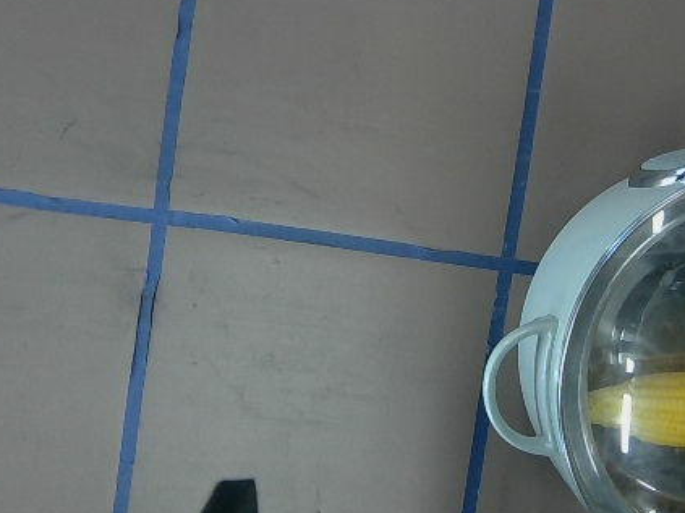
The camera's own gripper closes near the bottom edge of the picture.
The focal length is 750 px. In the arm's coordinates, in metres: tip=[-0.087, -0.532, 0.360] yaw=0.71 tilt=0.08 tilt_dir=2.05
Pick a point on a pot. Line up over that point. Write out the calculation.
Pot: at (556, 317)
Where the gripper would land: (431, 292)
Gap right in the image ~ 0.065 m
Gap up in the image ~ 0.000 m
Image right, in the arm's axes = (cos(yaw), sin(yaw)) = (cos(0.71), sin(0.71)) = (0.758, 0.652)
Image up, in the arm's axes = (-sin(yaw), cos(yaw)) = (-0.652, 0.758)
Move = gap right * image right + gap up * image up = 0.065 * (0.758, 0.652) + 0.000 * (-0.652, 0.758) = (0.049, 0.042) m
Goal = tip + move = (-0.087, -0.532) + (0.049, 0.042) = (-0.038, -0.490) m
Distance to move = sqrt(0.049**2 + 0.042**2) = 0.065 m
Lined up before the move (within 0.02 m)? 0.065 >= 0.02, so no
